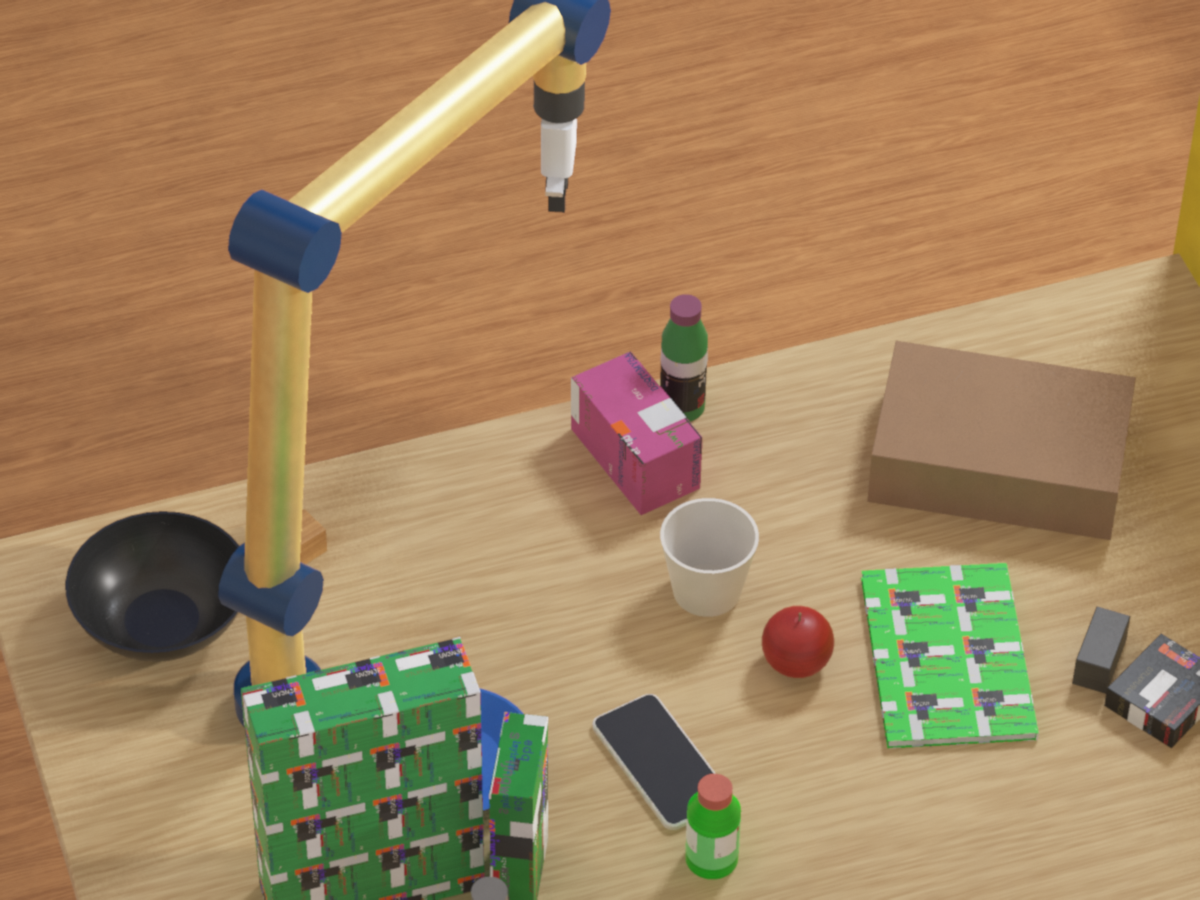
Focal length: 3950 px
Prompt: What depth would a depth sensor at the camera report for the surface at (350, 859)?
Response: Approx. 11.1 ft.

Prompt: What depth does the camera see the cup at (708, 554) at?
Response: Approx. 12.2 ft.

Prompt: Is the surface at (707, 794) at less than 16 ft from the camera?
Response: Yep.

Prompt: I want to know how far the phone at (654, 756) is from the box at (636, 433).
Response: Approx. 1.1 ft.

Prompt: Guess how far the block at (1101, 649) is from the lens.
Response: Approx. 11.8 ft.

Prompt: Depth reading at the surface at (801, 781)?
Response: Approx. 11.7 ft.

